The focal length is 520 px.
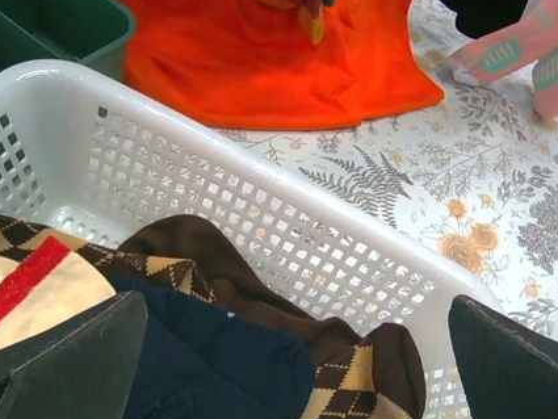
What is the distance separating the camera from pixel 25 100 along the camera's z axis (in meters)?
0.319

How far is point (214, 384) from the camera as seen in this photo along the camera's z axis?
30.8 centimetres

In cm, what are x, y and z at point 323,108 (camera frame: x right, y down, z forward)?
(4.5, -10.0, 52.0)

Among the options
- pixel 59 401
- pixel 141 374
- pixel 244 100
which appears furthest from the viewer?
pixel 244 100

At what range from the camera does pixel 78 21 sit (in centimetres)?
43.5

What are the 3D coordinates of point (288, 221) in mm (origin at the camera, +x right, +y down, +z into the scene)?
(6, 8, 340)

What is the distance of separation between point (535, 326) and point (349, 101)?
0.924ft

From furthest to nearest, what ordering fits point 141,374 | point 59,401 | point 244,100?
point 244,100
point 141,374
point 59,401

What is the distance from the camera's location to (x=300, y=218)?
33.7 cm

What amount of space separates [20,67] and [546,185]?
1.729ft

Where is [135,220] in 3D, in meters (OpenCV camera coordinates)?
(-0.104, 0.008, 0.379)

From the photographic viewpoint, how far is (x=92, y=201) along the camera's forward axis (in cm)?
38.1

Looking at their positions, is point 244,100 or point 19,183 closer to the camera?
point 19,183

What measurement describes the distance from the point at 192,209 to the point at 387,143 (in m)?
0.253

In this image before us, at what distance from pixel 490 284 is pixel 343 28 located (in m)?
0.305

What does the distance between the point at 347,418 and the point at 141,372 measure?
138 mm

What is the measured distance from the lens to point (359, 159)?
50.9 centimetres

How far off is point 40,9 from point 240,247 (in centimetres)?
27.6

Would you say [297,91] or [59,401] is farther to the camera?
[297,91]

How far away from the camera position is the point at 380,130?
0.540 meters

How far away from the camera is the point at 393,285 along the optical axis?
346 mm

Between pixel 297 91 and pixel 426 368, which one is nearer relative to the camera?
pixel 426 368

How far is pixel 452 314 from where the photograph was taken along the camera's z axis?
14.2 cm
